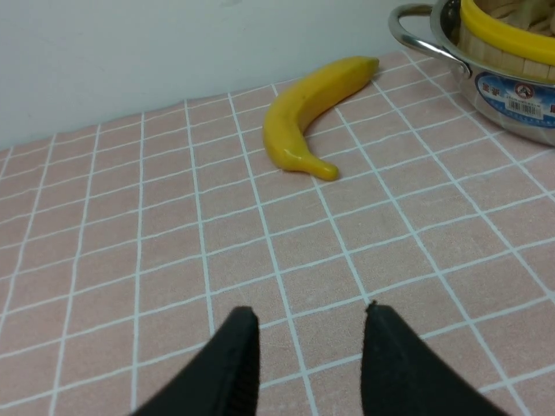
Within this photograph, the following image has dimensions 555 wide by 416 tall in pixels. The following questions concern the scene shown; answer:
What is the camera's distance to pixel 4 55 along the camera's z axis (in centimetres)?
49.5

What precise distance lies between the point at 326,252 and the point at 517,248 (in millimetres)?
117

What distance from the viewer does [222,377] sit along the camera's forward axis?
0.084 m

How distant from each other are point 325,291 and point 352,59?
0.267 meters

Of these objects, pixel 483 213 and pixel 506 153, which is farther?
pixel 506 153

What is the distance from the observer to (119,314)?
0.334m

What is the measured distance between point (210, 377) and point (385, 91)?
442 mm

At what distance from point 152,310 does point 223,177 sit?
139mm

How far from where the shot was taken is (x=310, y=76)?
1.575 ft

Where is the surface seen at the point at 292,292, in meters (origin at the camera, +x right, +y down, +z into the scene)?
(0.009, 0.052, 0.319)

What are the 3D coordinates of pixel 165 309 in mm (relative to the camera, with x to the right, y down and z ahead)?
(-70, 64, 330)

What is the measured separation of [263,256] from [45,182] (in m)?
0.245

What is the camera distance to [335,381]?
26.6cm

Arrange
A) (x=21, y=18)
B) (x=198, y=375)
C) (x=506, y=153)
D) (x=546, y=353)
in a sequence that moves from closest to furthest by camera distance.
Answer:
(x=198, y=375)
(x=546, y=353)
(x=506, y=153)
(x=21, y=18)

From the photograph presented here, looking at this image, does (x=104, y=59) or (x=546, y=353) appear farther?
(x=104, y=59)

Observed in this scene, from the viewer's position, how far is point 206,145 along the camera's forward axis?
0.476m

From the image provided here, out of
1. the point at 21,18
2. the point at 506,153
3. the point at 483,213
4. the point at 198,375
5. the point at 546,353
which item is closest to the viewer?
the point at 198,375

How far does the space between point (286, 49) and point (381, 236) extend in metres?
0.266

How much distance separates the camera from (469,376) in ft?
0.830

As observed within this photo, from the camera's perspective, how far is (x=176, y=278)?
350 millimetres

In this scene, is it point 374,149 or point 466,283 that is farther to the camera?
point 374,149

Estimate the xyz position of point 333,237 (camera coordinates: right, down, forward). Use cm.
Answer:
(3.8, 2.0, 35.0)

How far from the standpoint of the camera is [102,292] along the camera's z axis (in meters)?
0.354
